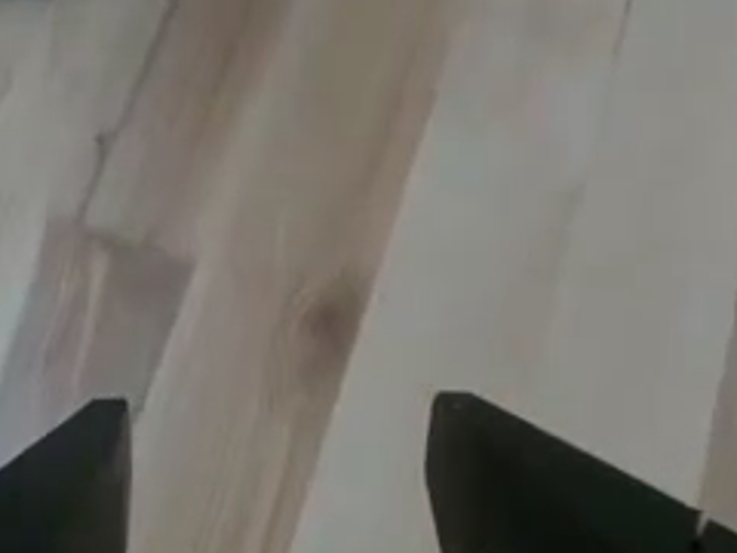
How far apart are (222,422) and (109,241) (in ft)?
0.181

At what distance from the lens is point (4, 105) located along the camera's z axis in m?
0.256

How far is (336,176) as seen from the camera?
0.265m

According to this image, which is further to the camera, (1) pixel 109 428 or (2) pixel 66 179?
(2) pixel 66 179

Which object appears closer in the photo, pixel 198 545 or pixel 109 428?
pixel 109 428

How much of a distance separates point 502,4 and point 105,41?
0.370ft

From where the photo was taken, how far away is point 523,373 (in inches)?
10.07

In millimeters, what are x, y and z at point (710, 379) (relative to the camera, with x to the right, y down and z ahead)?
(82, 25, 263)

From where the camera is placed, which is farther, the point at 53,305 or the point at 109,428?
the point at 53,305

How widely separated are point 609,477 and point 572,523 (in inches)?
0.47

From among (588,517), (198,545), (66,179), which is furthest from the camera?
(66,179)

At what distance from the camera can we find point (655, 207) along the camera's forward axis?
0.277 meters

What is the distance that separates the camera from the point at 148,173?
0.257 meters

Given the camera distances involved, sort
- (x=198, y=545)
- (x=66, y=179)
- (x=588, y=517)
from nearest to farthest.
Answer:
(x=588, y=517), (x=198, y=545), (x=66, y=179)

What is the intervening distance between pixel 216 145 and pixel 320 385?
2.75 inches

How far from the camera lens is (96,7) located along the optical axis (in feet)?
0.889

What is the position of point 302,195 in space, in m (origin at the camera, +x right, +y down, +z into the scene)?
(-0.018, -0.021, 0.262)

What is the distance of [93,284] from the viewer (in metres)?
0.245

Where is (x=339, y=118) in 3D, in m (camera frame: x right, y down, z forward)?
(-0.009, -0.043, 0.271)

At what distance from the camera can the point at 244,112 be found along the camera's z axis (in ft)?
0.877

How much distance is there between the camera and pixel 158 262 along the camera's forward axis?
0.249 m

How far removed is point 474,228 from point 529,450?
17.5 centimetres

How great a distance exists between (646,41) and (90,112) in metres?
0.157
